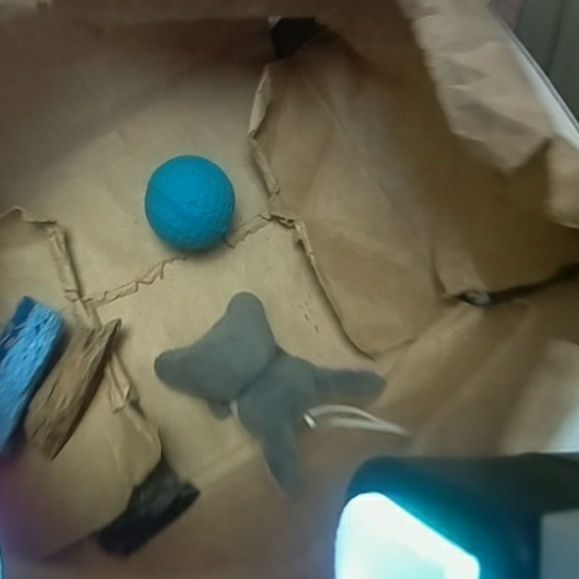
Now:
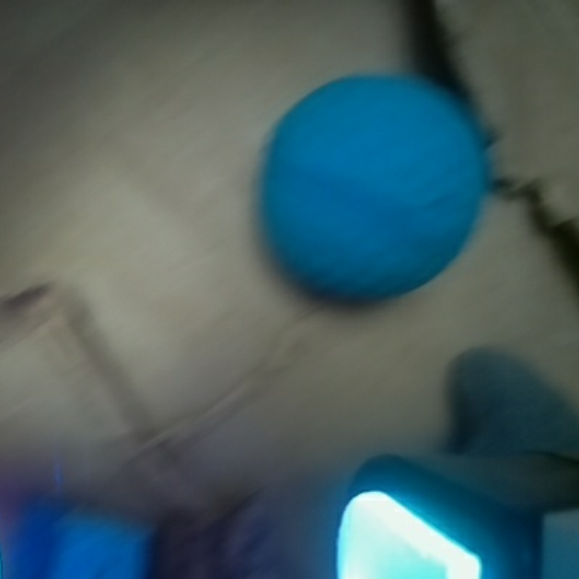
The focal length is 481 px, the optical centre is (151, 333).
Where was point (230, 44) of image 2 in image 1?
[166, 134]
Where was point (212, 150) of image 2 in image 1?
[146, 180]
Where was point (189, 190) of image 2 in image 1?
[131, 196]
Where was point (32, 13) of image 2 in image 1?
[79, 107]
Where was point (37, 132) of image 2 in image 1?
[71, 157]
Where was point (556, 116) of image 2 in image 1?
[322, 194]
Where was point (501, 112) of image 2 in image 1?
[288, 188]
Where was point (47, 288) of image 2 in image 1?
[57, 222]
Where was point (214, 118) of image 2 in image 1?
[150, 166]
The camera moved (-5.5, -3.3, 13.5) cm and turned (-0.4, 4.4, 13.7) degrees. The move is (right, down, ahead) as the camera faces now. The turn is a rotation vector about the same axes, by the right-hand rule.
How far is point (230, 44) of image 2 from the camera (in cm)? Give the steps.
Match in image 1: (166, 134)
Lens distortion: too large to triangulate
Estimated depth ≈ 11.3 cm
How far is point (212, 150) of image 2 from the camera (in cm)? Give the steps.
Match in image 1: (146, 180)
Lens distortion: small
Without the rotation = (146, 180) rotated by (0.4, -4.4, -13.7) degrees = (72, 185)
Disparity in x = 72 − 212 = -140 px
Pixels from centre = 72 − 151 = -79 px
Depth = (focal length × move right − pixels from centre × move ahead) / disparity = (481 × (-5.5) − (-79) × 13.5) / (-140) = (-2645.5 − (-1066.5)) / (-140) = -1579 / (-140) = 11.3 cm
